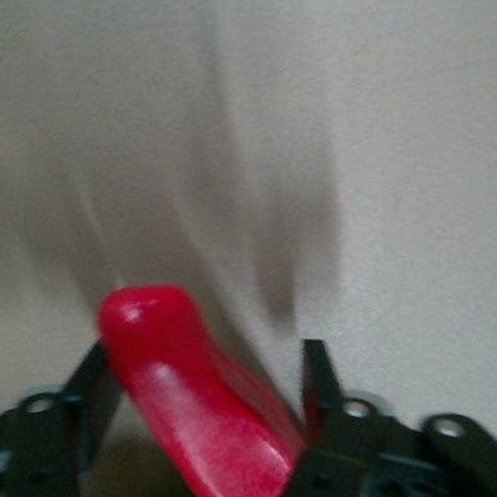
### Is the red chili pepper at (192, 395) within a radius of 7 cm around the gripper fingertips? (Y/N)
Y

